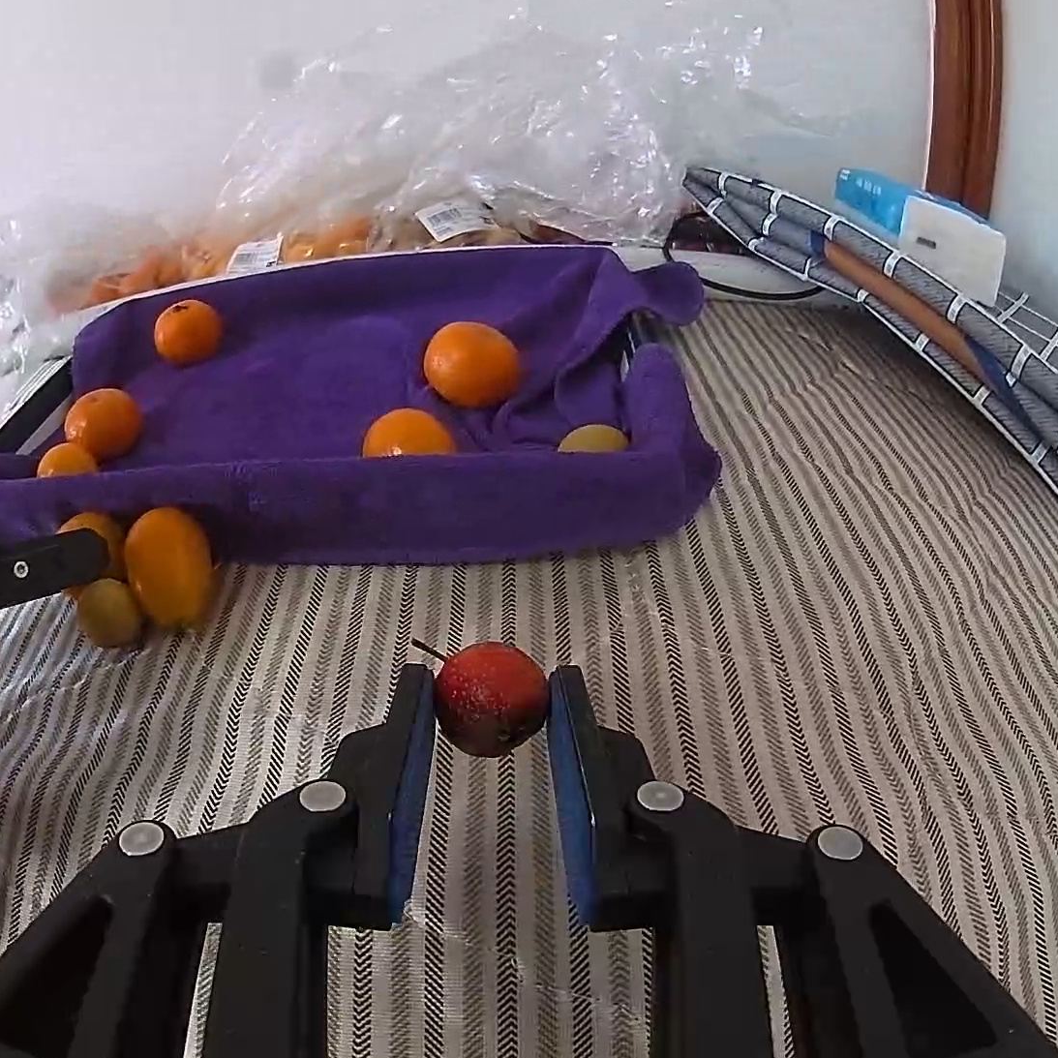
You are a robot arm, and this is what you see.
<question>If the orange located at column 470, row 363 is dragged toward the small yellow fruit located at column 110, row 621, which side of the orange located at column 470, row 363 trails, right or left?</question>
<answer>right</answer>
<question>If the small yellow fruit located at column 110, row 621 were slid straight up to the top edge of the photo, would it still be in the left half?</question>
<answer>yes</answer>
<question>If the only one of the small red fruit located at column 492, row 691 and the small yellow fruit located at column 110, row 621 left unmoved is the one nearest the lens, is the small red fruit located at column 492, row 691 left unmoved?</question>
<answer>yes</answer>
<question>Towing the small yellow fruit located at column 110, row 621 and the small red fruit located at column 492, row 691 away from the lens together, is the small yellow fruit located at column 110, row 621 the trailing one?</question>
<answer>no</answer>
